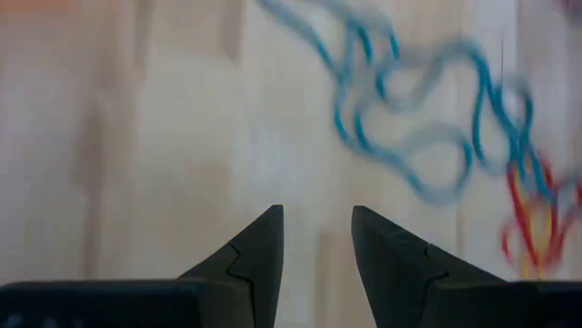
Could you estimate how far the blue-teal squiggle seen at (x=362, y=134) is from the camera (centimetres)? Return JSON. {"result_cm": 16.3}
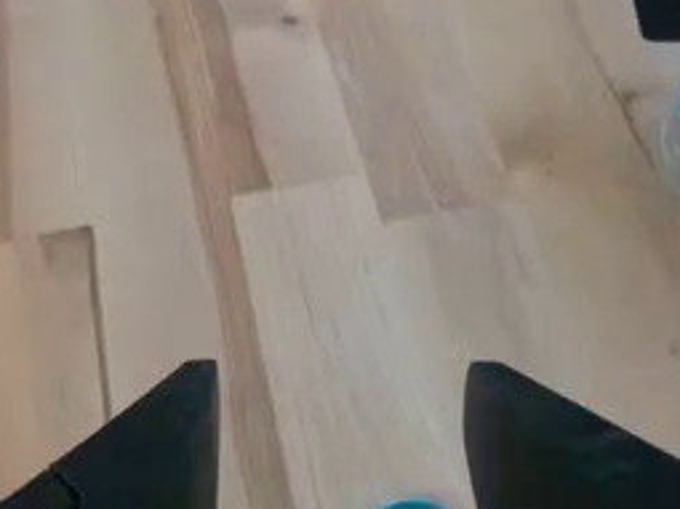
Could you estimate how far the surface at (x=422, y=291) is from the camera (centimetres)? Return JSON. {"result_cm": 25.3}
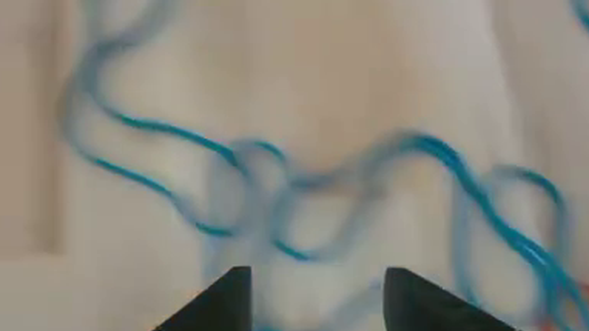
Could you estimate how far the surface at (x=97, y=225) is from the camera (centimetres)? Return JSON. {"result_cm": 17.7}
